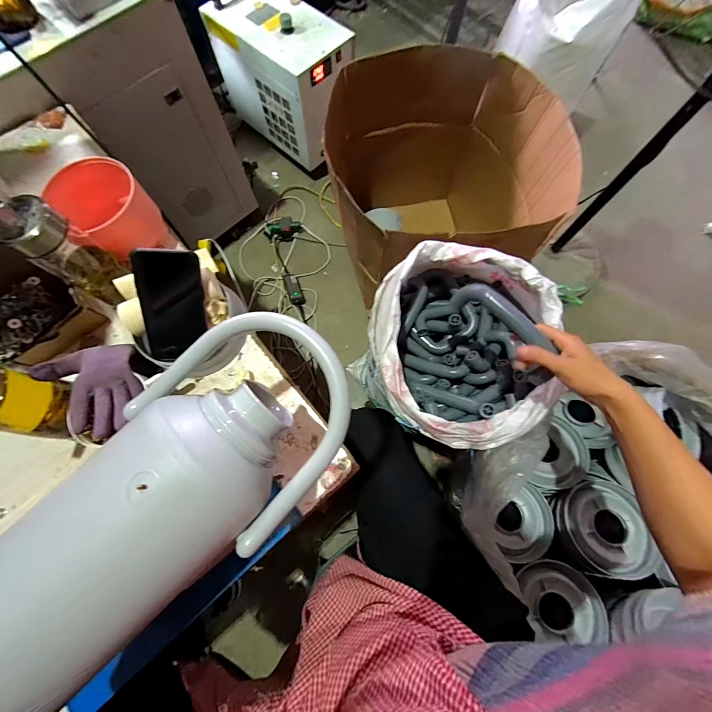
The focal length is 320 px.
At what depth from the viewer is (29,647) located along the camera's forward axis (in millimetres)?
259

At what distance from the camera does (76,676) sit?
0.269 meters

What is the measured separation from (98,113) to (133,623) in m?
1.006

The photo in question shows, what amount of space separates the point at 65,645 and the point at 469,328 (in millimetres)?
746

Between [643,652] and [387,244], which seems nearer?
[643,652]

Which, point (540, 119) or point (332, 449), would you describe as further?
point (540, 119)

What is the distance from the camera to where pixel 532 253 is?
33.62 inches

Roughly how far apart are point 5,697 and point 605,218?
6.649 ft

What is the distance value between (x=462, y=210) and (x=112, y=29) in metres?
1.154

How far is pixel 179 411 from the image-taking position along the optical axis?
29.5 centimetres

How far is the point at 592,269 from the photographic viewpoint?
1.345 m

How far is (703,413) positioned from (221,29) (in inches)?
71.08

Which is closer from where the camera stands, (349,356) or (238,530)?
(238,530)

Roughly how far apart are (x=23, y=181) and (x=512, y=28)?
63.33 inches

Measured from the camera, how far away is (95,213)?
546 mm

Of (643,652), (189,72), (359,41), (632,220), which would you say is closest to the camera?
(643,652)

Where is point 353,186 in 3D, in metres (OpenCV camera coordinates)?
(-0.011, -0.723, 1.369)

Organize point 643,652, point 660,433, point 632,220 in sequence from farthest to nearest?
point 632,220
point 660,433
point 643,652

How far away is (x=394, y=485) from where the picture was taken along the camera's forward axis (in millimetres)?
576

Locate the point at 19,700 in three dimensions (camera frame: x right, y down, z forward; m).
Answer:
(-0.258, 0.264, 0.246)

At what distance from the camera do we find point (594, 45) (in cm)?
113.0

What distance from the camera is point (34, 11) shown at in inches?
26.15

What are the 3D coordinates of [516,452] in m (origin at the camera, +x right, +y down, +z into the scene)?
(0.308, 0.186, 0.619)
